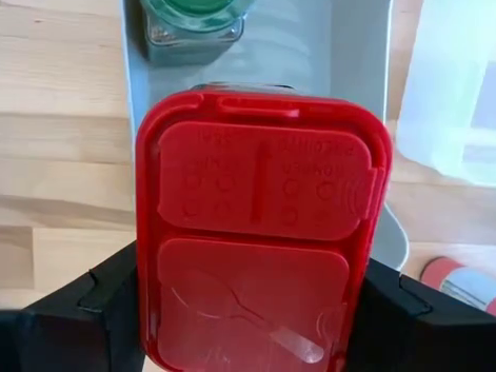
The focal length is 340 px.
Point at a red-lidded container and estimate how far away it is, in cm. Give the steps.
Pixel: (258, 224)
Edge pixels: (137, 228), (375, 228)
Size in the image = 375 - 137 = 238 px
Physical size ≈ 4.9 cm
Depth = focal length × physical size / size in the image = 340 × 4.9 / 238 = 7.0 cm
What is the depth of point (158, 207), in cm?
7.1
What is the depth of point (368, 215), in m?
0.067
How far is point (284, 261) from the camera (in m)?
0.070
